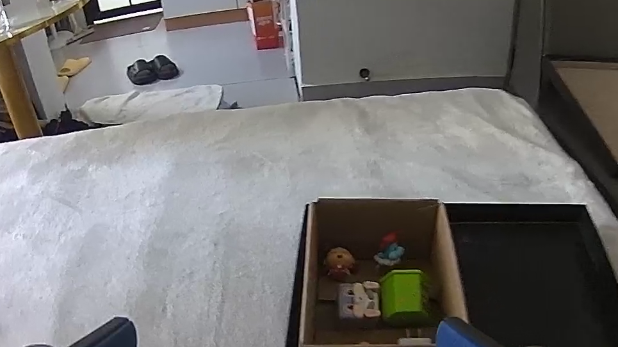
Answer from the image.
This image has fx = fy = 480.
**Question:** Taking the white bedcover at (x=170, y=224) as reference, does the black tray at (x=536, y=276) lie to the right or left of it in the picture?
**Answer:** right

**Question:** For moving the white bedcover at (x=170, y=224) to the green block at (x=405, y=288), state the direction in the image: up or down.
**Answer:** down

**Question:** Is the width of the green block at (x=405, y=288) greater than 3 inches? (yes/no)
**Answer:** No

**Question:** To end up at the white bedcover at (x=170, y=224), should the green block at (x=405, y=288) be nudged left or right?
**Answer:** left

